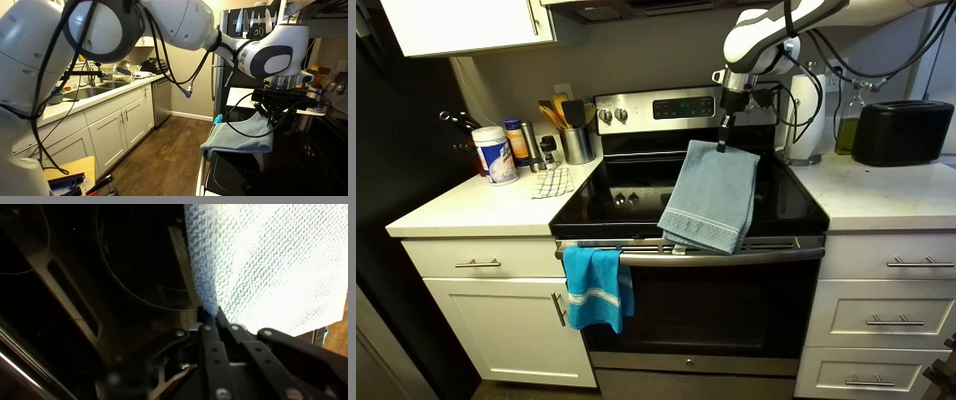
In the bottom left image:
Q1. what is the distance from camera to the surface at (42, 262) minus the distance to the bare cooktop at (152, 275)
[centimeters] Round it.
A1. approx. -36 centimeters

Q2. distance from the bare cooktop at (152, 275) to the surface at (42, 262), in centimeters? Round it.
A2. approx. 41 centimeters

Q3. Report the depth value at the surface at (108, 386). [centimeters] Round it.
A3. approx. 8 centimeters

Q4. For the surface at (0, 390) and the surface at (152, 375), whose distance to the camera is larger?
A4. the surface at (0, 390)

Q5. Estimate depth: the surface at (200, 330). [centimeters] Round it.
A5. approx. 13 centimeters

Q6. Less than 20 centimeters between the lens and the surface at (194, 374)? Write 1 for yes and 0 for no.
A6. 1

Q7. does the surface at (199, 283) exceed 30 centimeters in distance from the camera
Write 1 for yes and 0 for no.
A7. 0

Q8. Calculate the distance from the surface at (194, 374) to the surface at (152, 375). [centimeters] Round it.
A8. approx. 2 centimeters

